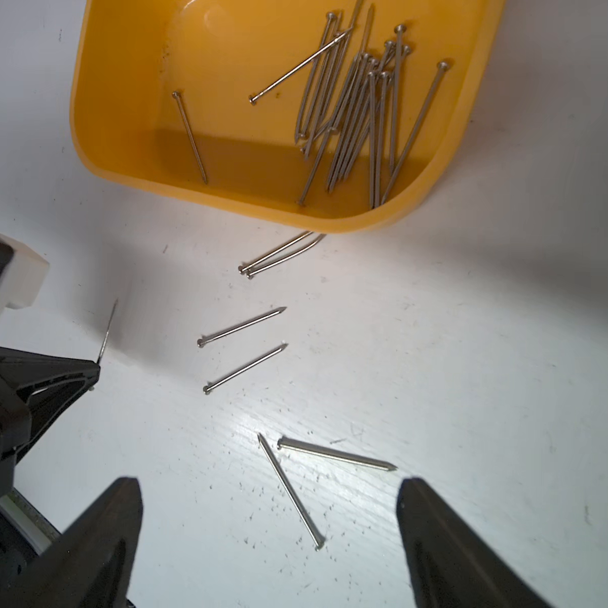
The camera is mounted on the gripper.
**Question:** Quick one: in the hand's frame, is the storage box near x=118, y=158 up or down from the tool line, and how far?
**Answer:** Up by 6.4 centimeters.

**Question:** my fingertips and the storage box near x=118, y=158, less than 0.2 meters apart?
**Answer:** No.

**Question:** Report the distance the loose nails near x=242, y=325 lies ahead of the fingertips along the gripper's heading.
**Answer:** 15.0 centimeters.

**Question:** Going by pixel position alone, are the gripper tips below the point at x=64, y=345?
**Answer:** Yes.

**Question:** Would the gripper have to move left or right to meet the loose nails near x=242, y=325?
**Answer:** Left.

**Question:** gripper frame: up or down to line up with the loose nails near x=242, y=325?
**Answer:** Down.

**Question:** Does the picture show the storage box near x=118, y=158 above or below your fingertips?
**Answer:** Above.

